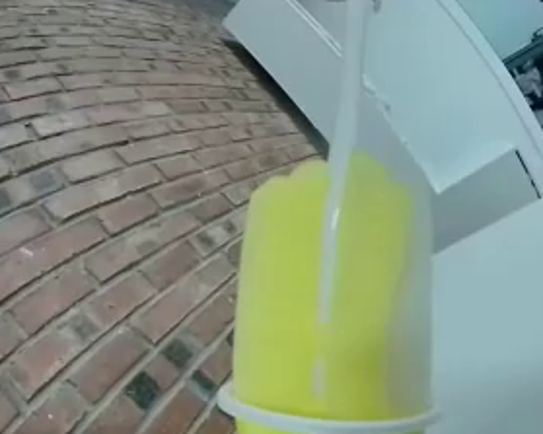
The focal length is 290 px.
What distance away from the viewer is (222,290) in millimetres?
542

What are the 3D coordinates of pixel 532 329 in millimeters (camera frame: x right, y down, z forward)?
(302, 110, 244)

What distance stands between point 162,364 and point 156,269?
0.528 feet

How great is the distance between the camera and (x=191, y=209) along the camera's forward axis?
24.62 inches

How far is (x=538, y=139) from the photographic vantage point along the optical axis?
171.6cm

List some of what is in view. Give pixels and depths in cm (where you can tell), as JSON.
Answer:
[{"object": "cup", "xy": [333, 390], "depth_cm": 5.6}, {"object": "thin white brush shaft", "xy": [341, 135]}]

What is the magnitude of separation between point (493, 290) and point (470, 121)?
2062 mm

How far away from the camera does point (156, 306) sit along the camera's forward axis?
1.448 ft

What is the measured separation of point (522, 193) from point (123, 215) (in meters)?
1.27

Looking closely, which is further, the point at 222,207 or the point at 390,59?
the point at 390,59

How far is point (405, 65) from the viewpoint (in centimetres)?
203.7

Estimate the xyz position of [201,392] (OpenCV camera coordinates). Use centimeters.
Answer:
(-11.5, 25.3, 38.8)

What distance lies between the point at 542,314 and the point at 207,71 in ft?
3.85

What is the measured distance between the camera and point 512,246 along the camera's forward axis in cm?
42.7

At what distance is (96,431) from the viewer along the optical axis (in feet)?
0.90

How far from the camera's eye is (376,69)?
212.3cm

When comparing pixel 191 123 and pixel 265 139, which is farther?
pixel 265 139

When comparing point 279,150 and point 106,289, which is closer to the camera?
point 106,289
